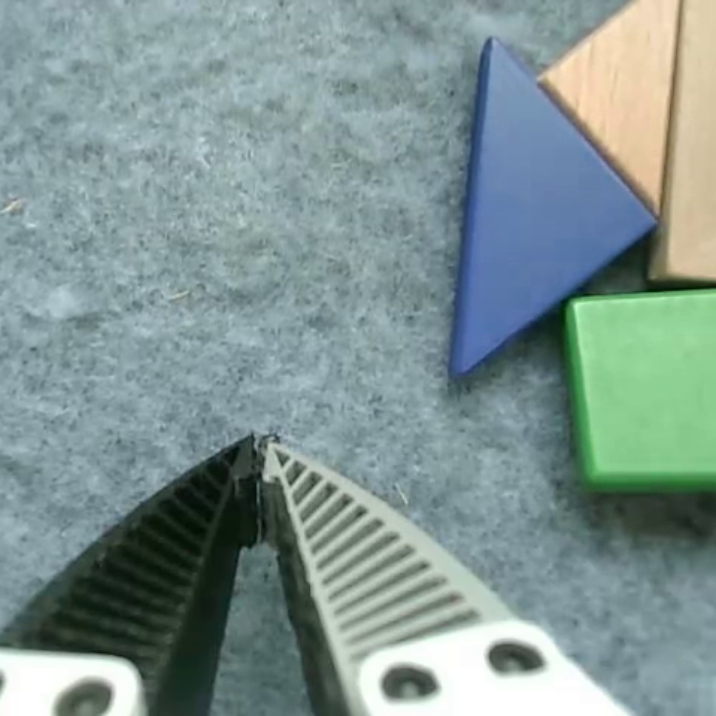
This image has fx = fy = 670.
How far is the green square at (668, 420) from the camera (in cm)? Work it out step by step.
Physical size ≈ 3.4 cm
Endpoints: (668, 293), (668, 490)
Apparent size = 490 − 293 = 197 px
Distance = focal length × physical size ÷ apparent size = 670 × 3.4 ÷ 197 = 11.6 cm
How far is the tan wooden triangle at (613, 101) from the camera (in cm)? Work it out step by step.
Physical size ≈ 2.1 cm
Endpoints: (552, 96), (669, 107)
Apparent size = √((669 − 552)² + (107 − 96)²) = 118 px
Distance = focal length × physical size ÷ apparent size = 670 × 2.1 ÷ 118 = 11.9 cm
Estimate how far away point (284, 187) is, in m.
0.137
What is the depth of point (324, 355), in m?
0.134
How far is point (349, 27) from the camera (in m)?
0.139
